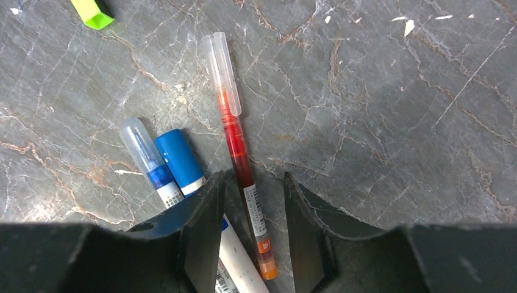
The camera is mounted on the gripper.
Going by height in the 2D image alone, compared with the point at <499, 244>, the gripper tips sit higher.
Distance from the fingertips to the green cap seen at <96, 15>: 12.1 cm.
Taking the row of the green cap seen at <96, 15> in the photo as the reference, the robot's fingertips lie below it.
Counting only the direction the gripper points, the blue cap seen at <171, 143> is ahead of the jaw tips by 1.0 cm.
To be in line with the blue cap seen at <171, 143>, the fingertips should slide 4.5 cm left.
